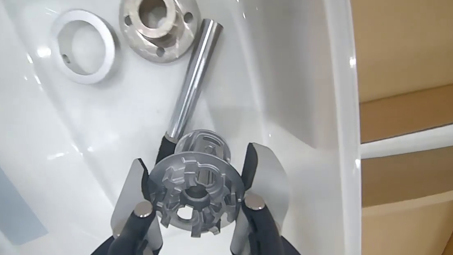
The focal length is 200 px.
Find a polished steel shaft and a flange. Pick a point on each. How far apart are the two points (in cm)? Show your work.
Polished steel shaft: pixel (211, 29), depth ≈ 14.4 cm
Flange: pixel (159, 17), depth ≈ 14.3 cm
Offset in the image plane ≈ 4.0 cm
Depth offset = 14.4 - 14.3 = 0.1 cm
Distance = sqrt(offset in the image plane^2 + depth offset^2) = sqrt(4.0^2 + 0.1^2) = 4.0 cm
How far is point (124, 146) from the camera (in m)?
0.191
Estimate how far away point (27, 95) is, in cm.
17.4
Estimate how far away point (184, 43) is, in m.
0.152
